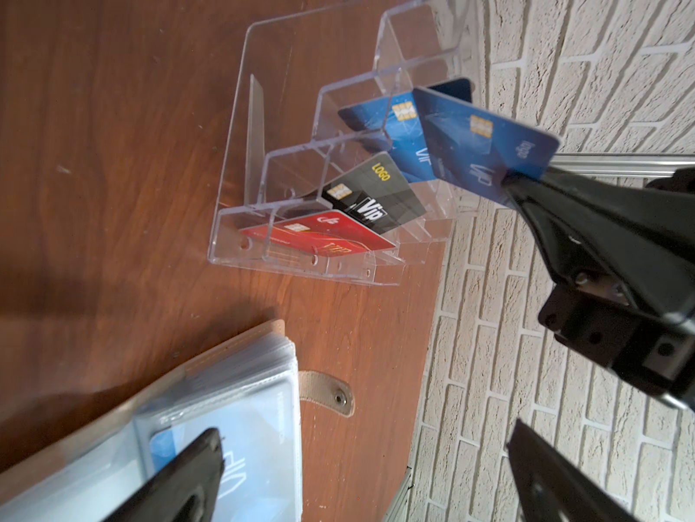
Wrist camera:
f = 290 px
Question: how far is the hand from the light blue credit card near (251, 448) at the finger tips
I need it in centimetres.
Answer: Approx. 6.7 cm.

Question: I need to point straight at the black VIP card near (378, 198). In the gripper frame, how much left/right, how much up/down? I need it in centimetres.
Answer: Right: 0.5 cm; up: 5.0 cm.

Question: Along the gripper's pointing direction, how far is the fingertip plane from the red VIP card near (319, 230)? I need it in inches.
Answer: Approx. 3.1 in.

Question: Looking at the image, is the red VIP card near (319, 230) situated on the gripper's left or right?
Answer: Left.

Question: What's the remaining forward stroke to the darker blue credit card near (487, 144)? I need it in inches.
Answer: Approx. 3.1 in.

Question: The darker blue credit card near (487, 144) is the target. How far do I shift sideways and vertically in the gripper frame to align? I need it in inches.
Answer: Right: 2.1 in; up: 3.0 in.

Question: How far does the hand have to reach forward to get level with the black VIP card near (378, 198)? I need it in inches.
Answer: Approx. 3.4 in.

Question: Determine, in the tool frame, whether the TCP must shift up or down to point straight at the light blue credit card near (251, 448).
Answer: Down.

